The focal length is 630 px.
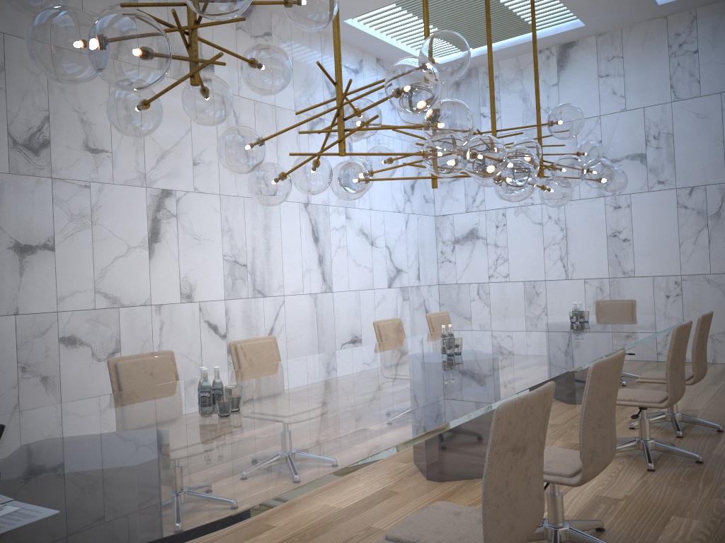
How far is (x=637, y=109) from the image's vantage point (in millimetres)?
9319

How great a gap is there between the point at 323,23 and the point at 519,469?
2.31 metres

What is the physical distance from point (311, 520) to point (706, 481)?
8.34 ft

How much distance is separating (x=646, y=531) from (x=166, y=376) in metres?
3.03

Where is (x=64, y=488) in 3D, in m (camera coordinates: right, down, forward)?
(-0.89, 0.65, 1.87)

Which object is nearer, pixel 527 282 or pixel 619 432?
pixel 619 432

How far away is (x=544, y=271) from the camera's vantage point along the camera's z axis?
33.5 feet

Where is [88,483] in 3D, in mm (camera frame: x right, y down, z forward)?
(-833, 645, 1911)

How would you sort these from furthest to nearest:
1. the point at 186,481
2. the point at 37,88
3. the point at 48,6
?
the point at 37,88 → the point at 48,6 → the point at 186,481

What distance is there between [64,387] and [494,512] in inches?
195

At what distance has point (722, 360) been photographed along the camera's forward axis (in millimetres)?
8717

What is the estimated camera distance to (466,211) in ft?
36.2

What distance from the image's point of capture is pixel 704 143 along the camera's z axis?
8.79 meters

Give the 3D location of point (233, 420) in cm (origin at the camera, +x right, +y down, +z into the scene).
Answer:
(-56, 64, 270)

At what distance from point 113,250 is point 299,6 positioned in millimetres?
4038

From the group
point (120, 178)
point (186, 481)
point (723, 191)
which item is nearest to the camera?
point (186, 481)

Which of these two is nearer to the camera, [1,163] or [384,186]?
[1,163]

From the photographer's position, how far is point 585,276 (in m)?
9.82

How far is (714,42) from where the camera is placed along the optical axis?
8698 millimetres

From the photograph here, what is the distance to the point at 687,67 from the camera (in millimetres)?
8908

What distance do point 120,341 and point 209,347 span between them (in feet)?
3.72

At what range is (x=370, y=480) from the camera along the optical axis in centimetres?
441
